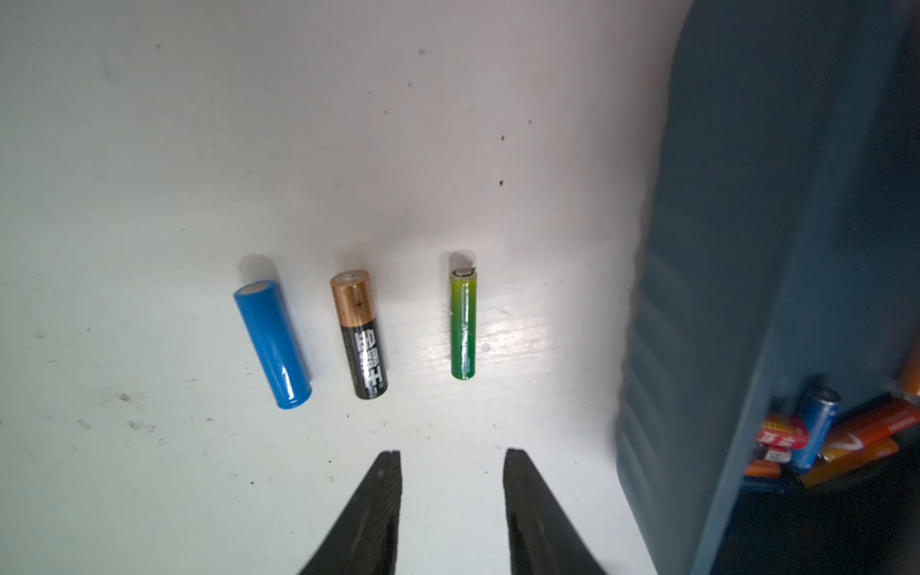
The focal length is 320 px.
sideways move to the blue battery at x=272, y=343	0.07 m left.
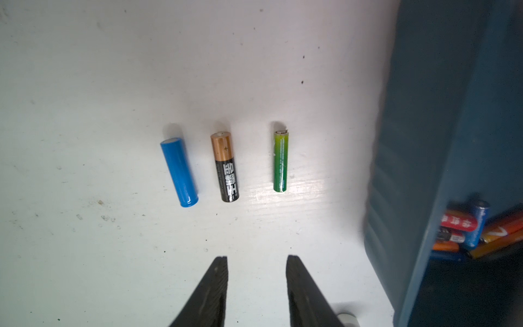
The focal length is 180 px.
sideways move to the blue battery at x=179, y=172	0.06 m left.
